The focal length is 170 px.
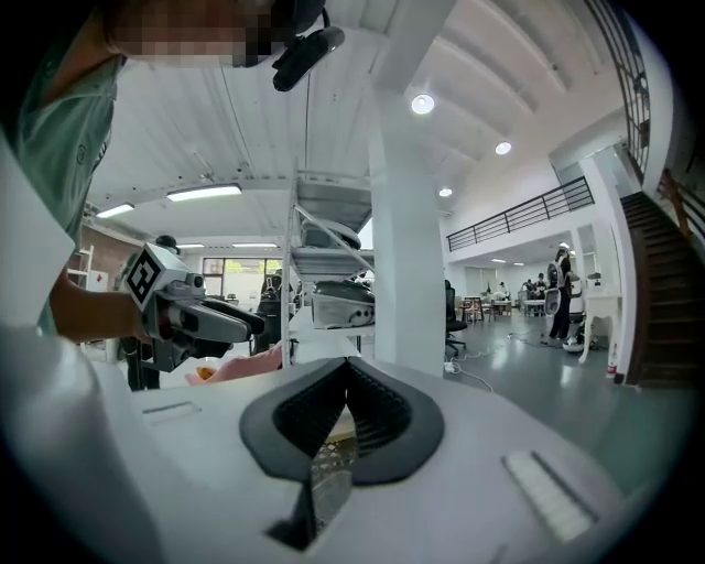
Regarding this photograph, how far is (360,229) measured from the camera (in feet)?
4.965

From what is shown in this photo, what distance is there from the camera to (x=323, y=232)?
966 millimetres

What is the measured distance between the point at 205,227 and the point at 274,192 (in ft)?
8.131

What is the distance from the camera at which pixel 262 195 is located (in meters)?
2.394

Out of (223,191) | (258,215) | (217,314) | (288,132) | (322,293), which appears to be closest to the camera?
(217,314)

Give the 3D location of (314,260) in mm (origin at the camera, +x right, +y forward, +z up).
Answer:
(-215, 957, 109)

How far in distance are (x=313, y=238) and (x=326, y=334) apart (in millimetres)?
552

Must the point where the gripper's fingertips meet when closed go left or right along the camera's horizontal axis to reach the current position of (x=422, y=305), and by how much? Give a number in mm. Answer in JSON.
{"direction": "right", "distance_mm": 317}

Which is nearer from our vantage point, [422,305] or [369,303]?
[422,305]

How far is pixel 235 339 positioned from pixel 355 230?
1.468 m

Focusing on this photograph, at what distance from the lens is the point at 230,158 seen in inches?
59.04

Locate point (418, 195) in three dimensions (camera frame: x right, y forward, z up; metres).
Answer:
(0.331, 0.739, 0.414)

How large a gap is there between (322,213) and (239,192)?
1.382 m

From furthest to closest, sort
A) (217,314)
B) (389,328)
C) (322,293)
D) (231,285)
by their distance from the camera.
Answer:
(231,285) → (322,293) → (389,328) → (217,314)

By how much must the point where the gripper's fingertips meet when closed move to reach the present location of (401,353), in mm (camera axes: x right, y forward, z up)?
(217, 536, -256)

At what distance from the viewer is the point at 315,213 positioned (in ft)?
3.951

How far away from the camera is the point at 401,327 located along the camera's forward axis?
652mm

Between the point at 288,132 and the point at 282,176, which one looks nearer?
the point at 288,132

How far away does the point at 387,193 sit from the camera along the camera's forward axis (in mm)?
703

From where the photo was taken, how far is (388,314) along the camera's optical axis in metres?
0.693

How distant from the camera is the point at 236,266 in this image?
4385 millimetres

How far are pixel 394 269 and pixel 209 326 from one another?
24.51 inches

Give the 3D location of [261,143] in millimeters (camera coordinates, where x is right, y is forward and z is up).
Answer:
(-996, 1412, 1510)

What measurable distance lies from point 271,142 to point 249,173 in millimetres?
672

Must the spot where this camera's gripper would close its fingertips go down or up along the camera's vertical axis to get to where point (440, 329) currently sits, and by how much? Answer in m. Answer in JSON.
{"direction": "down", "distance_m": 0.186}

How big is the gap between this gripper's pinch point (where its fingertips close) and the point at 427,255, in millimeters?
721

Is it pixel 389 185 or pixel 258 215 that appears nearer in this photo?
pixel 389 185
